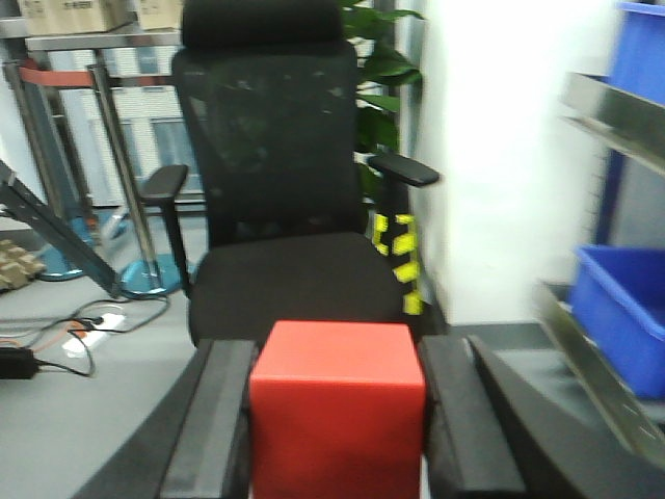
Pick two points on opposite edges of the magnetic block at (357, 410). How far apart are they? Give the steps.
Actual size ≈ 3.1 cm
Opposite edges: (250, 410), (423, 410)
Size in the image = 423 − 250 = 173 px
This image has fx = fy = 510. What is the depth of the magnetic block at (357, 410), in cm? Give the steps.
Distance = focal length × actual size ÷ size in the image = 510 × 3.1 ÷ 173 = 9.1 cm
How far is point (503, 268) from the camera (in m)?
1.578
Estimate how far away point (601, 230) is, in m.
1.390
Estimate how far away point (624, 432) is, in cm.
108.1
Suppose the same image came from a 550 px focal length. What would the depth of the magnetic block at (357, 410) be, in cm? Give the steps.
Distance = focal length × actual size ÷ size in the image = 550 × 3.1 ÷ 173 = 9.9 cm
